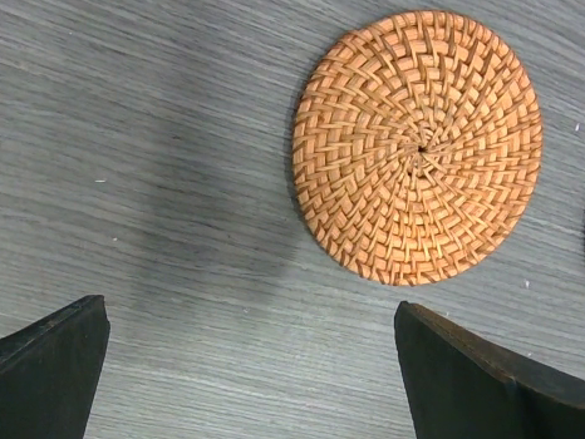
Prompt: How far into the scene is the point at [537, 60], counting from the camera?
A. 33.6 cm
B. 21.2 cm
Response: B. 21.2 cm

Prompt: If you stretched a string from the point at [244, 289] straight to the point at [102, 334], how long would it be?
A. 12.8 cm
B. 6.7 cm
Response: B. 6.7 cm

Prompt: How far away from the viewer does the point at [244, 289] sit?
A. 69.6 cm
B. 19.4 cm
C. 36.8 cm
Response: B. 19.4 cm

Prompt: Tell me the distance from the viewpoint to the point at [334, 371].
A. 21.0 cm
B. 35.4 cm
C. 12.4 cm
Response: A. 21.0 cm

Prompt: How far does the point at [102, 334] lie from the point of view of this shot?
A. 24.8 cm
B. 13.8 cm
Response: B. 13.8 cm

